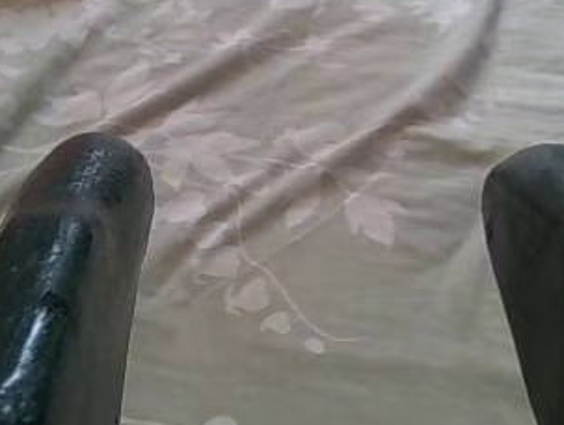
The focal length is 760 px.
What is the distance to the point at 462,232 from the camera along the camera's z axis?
0.444 m

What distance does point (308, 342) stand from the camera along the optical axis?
400mm

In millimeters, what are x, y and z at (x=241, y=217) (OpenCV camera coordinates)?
(-25, 2, 441)

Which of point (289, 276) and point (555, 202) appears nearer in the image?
point (555, 202)

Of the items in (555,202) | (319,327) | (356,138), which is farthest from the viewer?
(356,138)

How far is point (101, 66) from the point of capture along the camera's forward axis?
0.500 metres

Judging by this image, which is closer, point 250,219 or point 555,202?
point 555,202

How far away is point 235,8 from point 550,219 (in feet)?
1.595

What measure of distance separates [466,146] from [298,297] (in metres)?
0.154

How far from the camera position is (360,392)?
38.7 cm

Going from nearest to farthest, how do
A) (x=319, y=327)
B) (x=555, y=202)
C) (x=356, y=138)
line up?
(x=555, y=202)
(x=319, y=327)
(x=356, y=138)

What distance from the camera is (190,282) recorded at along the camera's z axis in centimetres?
41.6

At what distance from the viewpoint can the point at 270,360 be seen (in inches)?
15.48

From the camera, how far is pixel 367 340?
403mm

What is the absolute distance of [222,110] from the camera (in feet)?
1.595

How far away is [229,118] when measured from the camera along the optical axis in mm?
483

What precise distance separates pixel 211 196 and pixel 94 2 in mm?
191

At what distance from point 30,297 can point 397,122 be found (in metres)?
0.440

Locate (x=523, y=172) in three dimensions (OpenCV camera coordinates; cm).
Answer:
(3.1, -0.5, 9.7)

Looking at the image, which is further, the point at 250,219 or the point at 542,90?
the point at 542,90

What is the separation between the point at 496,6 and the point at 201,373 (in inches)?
14.01

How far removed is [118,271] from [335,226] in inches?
14.19

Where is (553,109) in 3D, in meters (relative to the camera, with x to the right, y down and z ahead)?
(0.181, -0.069, 0.503)
